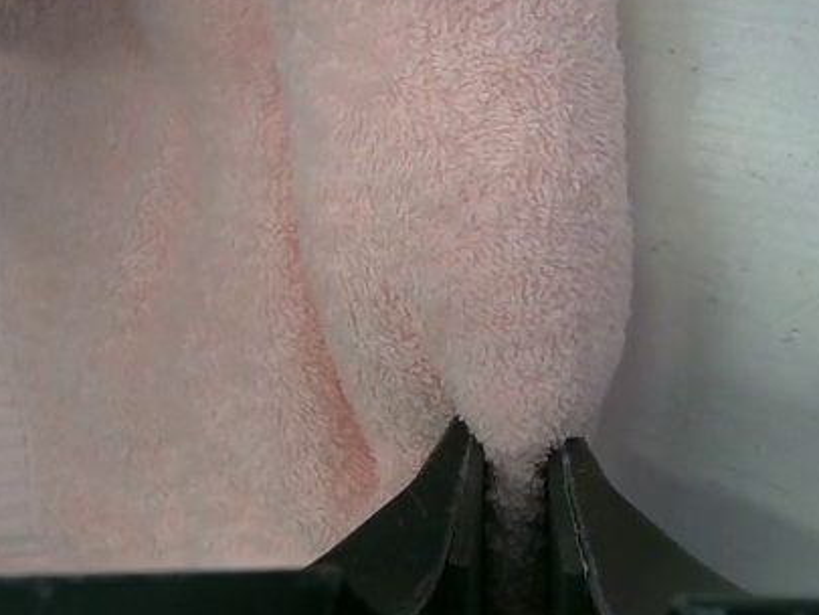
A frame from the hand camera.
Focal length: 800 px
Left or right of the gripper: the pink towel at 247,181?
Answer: left
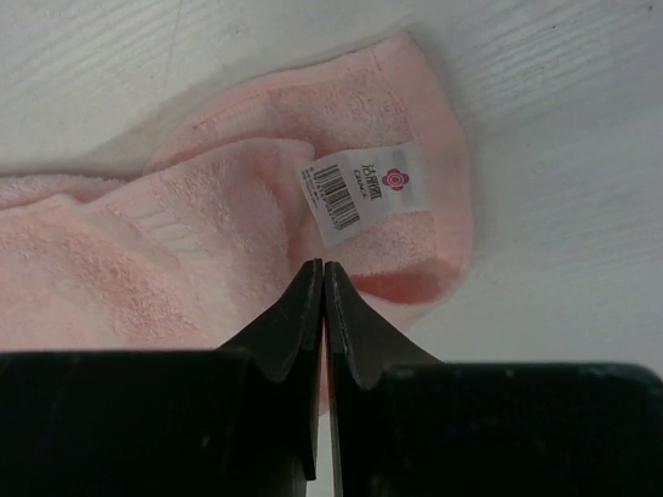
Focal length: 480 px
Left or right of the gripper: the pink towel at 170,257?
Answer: left
